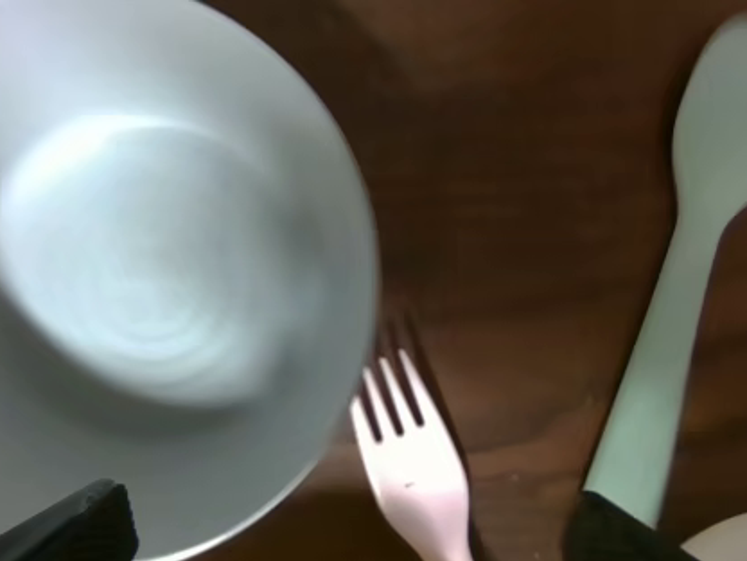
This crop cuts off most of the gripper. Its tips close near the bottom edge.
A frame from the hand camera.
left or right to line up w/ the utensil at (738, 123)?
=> Right.
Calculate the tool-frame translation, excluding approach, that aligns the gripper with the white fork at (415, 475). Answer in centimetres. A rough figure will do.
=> Right by 2 cm; down by 4 cm.
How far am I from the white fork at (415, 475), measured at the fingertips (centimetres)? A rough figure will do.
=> 7 cm.
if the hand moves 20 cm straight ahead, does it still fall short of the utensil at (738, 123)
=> No.
